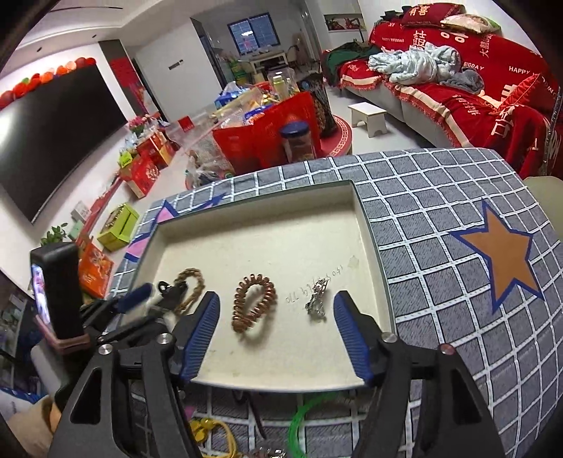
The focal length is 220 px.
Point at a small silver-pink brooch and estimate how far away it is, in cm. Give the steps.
Location: (316, 299)
Endpoints: (313, 317), (319, 279)
Apparent size = √((319 − 313)² + (317 − 279)²) = 38 px
True size ≈ 3.5 cm
Distance = focal length × true size / apparent size = 220 × 3.5 / 38 = 20.3 cm
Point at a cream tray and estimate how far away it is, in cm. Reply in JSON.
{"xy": [366, 232], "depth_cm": 20.3}
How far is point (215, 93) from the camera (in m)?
3.636
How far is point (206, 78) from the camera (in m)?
3.319
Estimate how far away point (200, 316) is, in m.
0.092
